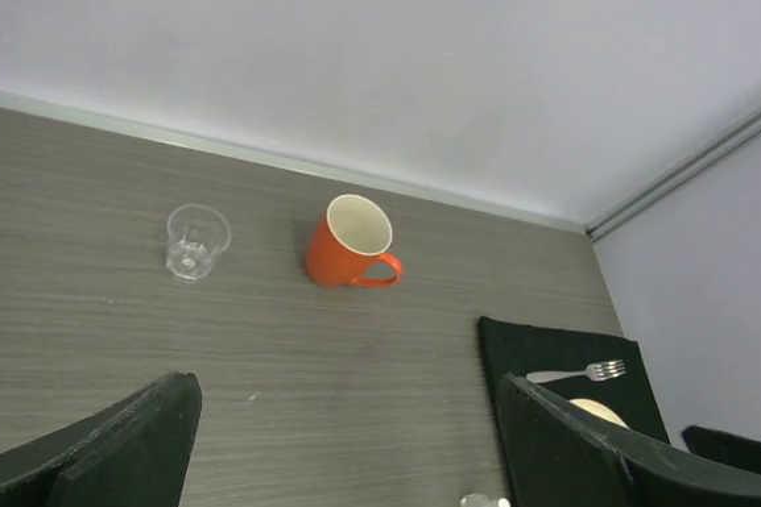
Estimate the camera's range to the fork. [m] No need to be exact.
The fork has a depth from the camera of 0.81 m.
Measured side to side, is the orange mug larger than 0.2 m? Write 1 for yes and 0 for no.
0
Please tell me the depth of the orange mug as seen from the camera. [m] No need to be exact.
Measured from the camera, the orange mug is 0.63 m away.
